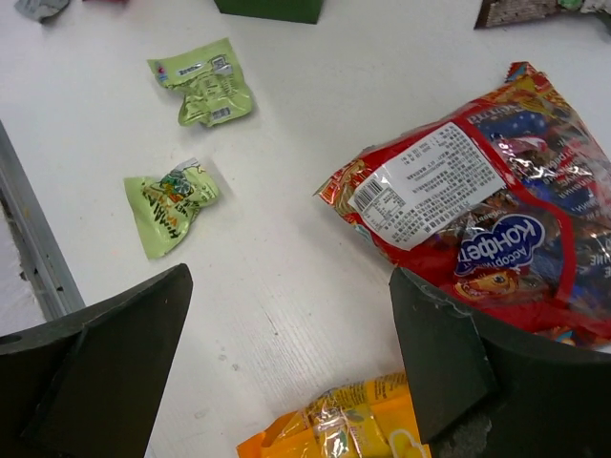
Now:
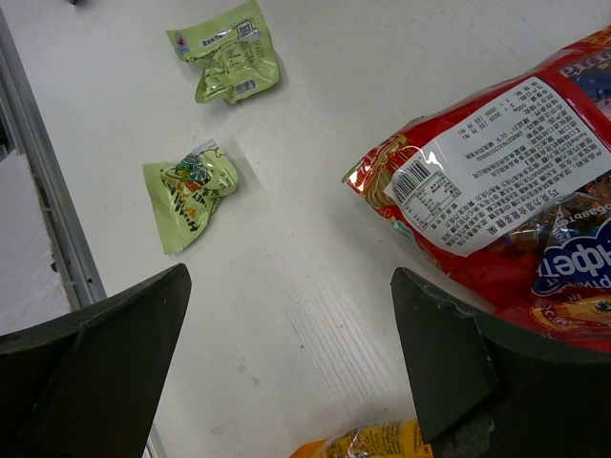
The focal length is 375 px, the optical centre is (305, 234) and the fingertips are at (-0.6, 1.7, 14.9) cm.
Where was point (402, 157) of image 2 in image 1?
[361, 177]
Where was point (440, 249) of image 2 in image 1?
[391, 245]
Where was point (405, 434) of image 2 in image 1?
[368, 388]
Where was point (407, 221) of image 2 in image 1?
[366, 225]
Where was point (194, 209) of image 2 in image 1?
[175, 218]
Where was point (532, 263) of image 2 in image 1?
[454, 254]
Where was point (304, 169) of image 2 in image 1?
[274, 184]
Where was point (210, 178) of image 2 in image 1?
[192, 191]
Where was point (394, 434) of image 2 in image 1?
[360, 389]
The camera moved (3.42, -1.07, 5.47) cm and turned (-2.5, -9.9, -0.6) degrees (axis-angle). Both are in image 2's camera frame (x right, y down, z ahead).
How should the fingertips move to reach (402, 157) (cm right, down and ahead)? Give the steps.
In image 1: (361, 177)
Lens distortion: small
Corrected for the turn = (361, 177) rotated by (2.5, 9.9, 0.6) degrees = (431, 158)
Parallax in x = 431 - 402 = 29 px
Pixels from centre = 431 - 305 = 126 px
Depth = (focal length × move right - pixels from centre × move ahead) / parallax = (375 × 3.42 - 126 × 5.47) / 29 = (1282.5 - 689.22) / 29 = 593.28 / 29 = 20.5 cm
Right of the camera = (x - centre x) × depth / focal length = (402 - 305) × 20.5 / 375 = 5.3 cm
Down from the camera = (y - centre y) × depth / focal length = (157 - 234) × 20.5 / 375 = -4.2 cm
Offset = (right, down, depth) - fingertips = (5.3, -4.2, 20.5) - (-0.6, 1.7, 14.9) = (5.9, -5.9, 5.6) cm
If I closed now, would that point be between the fingertips? no
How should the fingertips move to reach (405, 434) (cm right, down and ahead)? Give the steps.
In image 1: (368, 388)
Lens distortion: small
Corrected for the turn = (368, 388) rotated by (2.5, 9.9, 0.6) degrees = (434, 377)
Parallax in y = 377 - 434 = -57 px
Pixels from centre = 377 - 234 = 143 px
Depth = (focal length × move down - pixels from centre × move ahead) / parallax = (375 × (-1.07) - 143 × 5.47) / (-57) = (-401.25 - 782.21) / (-57) = -1183.46 / (-57) = 20.8 cm
Right of the camera ≈ 5.5 cm
Down from the camera ≈ 11.3 cm
Offset = (right, down, depth) - fingertips = (5.5, 11.3, 20.8) - (-0.6, 1.7, 14.9) = (6.1, 9.6, 5.9) cm
If I closed now, would that point be between the fingertips? no
